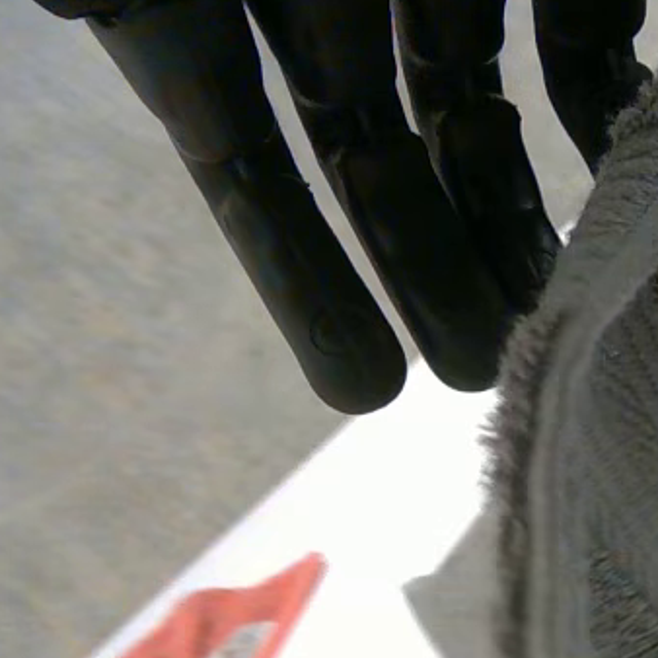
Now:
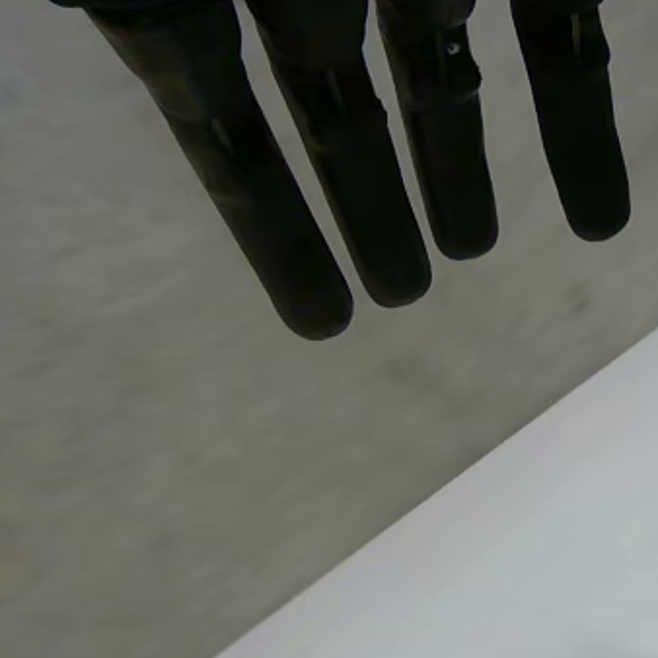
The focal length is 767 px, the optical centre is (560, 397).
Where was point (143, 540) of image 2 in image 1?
[241, 351]
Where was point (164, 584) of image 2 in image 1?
[265, 389]
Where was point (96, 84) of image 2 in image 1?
out of view
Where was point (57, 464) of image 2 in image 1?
[156, 286]
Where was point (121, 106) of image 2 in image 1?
out of view
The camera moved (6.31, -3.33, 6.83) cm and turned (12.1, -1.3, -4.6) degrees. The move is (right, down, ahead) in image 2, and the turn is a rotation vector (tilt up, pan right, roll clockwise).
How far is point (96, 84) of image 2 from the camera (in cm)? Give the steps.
In image 1: out of view, so can't triangulate
Depth ≈ 56.3 cm
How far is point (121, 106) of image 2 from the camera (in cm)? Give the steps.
In image 1: out of view, so can't triangulate
Depth ≈ 57.1 cm
